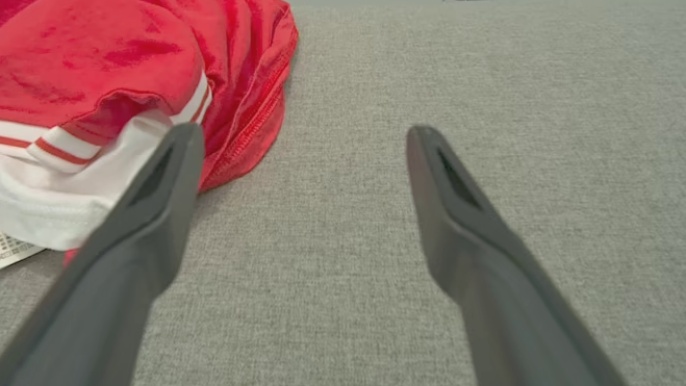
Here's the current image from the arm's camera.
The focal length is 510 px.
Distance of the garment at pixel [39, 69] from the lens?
approximately 0.222 meters
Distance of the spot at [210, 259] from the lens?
approximately 0.227 meters
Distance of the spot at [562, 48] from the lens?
approximately 0.345 meters
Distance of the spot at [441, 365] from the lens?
approximately 0.195 meters
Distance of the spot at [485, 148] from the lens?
approximately 0.270 meters
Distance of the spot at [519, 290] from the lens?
approximately 0.076 meters
